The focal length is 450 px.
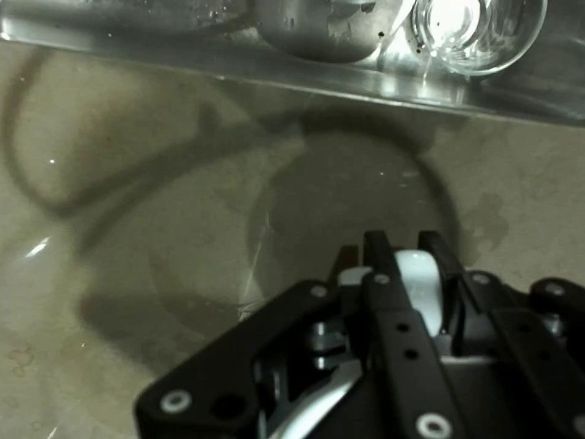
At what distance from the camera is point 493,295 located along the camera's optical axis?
0.385ft

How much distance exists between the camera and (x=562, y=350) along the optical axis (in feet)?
0.28

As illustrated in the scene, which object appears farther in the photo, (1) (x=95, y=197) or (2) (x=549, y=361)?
(1) (x=95, y=197)

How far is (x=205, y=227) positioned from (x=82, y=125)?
6.2 centimetres

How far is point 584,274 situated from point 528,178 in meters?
0.06

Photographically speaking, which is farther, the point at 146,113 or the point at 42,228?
the point at 42,228

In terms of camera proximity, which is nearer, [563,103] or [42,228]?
[42,228]

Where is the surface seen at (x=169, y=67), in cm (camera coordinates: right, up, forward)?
(-4.7, 5.8, 17.5)

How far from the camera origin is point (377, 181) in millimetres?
186

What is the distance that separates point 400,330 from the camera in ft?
0.31

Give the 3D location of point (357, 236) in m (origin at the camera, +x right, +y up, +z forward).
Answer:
(0.029, -0.008, 0.195)

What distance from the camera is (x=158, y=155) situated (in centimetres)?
18.7

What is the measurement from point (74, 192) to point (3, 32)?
0.668 ft

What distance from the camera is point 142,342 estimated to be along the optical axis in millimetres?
221

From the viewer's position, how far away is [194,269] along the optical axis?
20.5 centimetres

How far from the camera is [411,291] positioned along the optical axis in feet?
0.45

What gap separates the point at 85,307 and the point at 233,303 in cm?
6.8

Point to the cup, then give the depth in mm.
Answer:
[423,286], 139 mm
